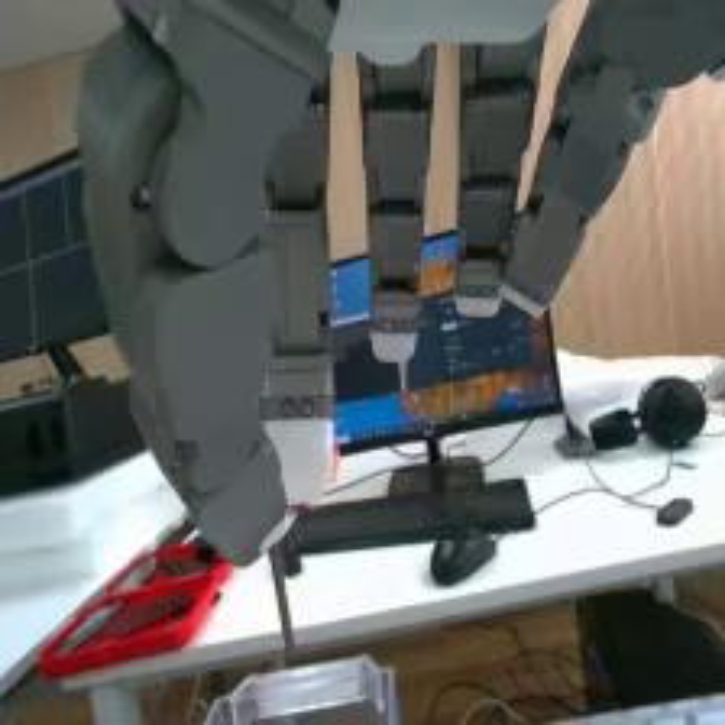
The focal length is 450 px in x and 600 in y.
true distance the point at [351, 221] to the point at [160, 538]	190.8 centimeters.
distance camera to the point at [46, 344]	101.5 centimeters.
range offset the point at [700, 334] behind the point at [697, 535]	188.6 centimeters.
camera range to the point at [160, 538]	105.0 centimeters.
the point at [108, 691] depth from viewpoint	58.7 centimeters.
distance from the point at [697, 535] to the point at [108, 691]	79.1 centimeters.
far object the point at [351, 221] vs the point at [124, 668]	The point at [351, 221].
